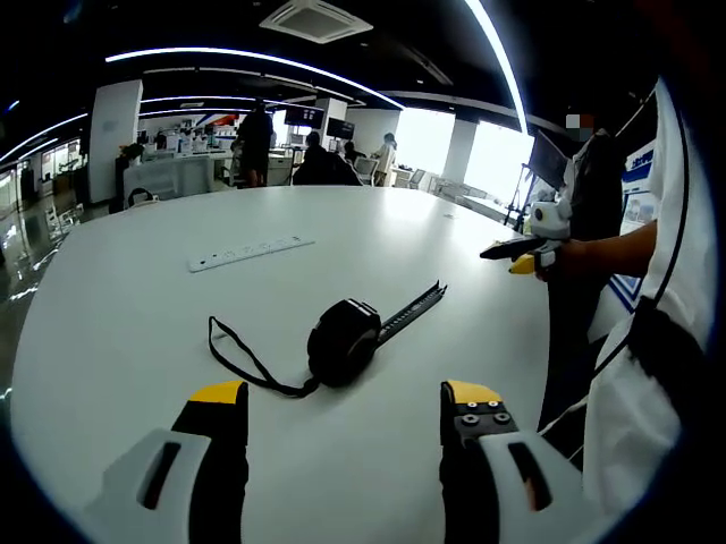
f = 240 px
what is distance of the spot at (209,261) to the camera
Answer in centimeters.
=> 40.3 centimeters
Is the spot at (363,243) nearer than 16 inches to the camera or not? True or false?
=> false
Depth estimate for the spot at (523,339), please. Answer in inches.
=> 14.7 inches
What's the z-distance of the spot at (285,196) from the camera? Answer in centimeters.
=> 90.3 centimeters
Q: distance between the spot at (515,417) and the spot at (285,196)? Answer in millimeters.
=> 983 millimeters
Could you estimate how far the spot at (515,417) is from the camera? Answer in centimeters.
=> 22.3 centimeters
